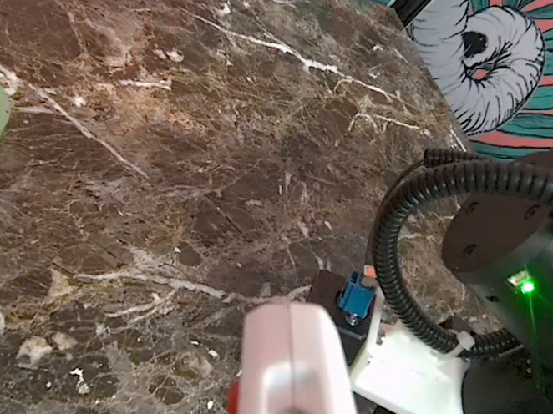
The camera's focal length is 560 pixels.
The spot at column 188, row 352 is 0 cm above the table.
